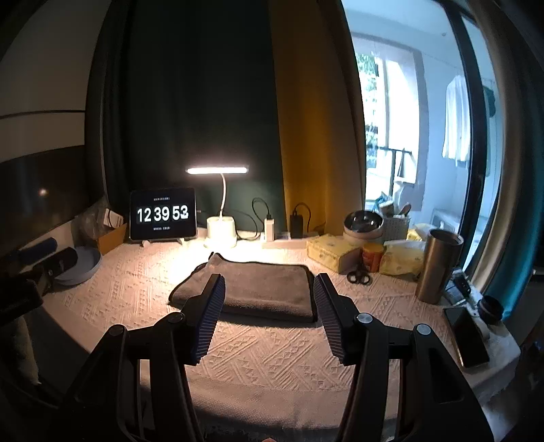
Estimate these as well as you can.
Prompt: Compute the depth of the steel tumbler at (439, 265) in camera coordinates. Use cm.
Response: 31.1 centimeters

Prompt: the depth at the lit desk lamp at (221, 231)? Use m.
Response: 0.662 meters

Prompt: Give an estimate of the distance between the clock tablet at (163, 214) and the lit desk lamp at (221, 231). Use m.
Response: 0.217 meters

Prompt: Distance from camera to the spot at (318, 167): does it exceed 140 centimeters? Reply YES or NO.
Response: NO

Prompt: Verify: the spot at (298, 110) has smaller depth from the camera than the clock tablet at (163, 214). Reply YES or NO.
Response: YES

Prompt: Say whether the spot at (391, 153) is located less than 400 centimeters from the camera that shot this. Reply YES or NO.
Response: YES

